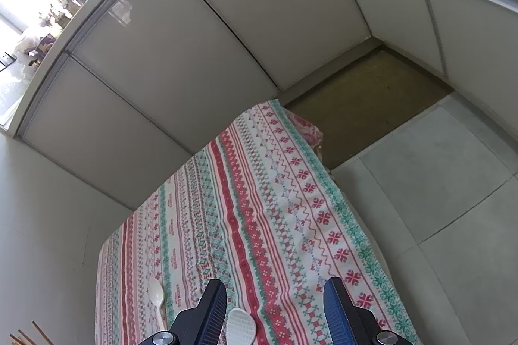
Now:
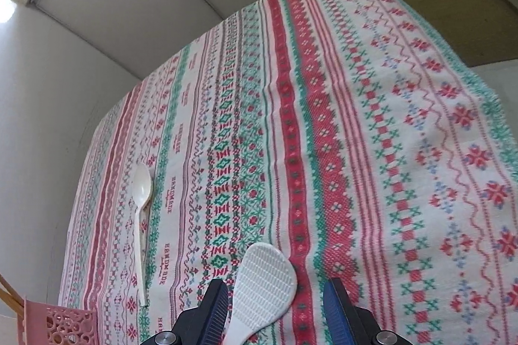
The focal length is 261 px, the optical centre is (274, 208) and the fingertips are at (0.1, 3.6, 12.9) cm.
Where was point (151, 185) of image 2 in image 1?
[163, 291]
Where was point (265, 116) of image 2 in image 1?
[224, 240]
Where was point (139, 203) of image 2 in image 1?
[157, 304]
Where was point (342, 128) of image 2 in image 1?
[265, 240]
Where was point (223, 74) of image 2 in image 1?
[193, 212]
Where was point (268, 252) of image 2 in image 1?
[239, 312]
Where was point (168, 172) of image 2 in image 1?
[173, 282]
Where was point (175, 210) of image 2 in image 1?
[183, 304]
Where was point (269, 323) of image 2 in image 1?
out of view
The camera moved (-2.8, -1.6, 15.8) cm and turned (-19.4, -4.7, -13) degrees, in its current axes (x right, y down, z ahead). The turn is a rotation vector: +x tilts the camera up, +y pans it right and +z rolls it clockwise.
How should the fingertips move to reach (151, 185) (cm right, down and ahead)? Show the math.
In image 1: (163, 291)
Lens distortion: too large to triangulate
Depth by eye ≈ 25.4 cm
Right of the camera ≈ -13.0 cm
Down from the camera ≈ -2.5 cm
Offset = (right, down, depth) - fingertips = (-13.0, -2.5, 25.4) - (0.1, 3.6, 12.9) = (-13.1, -6.1, 12.5) cm
If I closed now, would that point be between the fingertips? no
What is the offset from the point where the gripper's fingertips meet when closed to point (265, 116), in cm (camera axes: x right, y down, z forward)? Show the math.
In image 1: (224, 240)
Lens distortion: too large to triangulate
Depth by eye ≈ 20.7 cm
Right of the camera ≈ -0.7 cm
Down from the camera ≈ -7.6 cm
Offset = (right, down, depth) - fingertips = (-0.7, -7.6, 20.7) - (0.1, 3.6, 12.9) = (-0.8, -11.2, 7.8) cm
If I closed now, would that point be between the fingertips? no
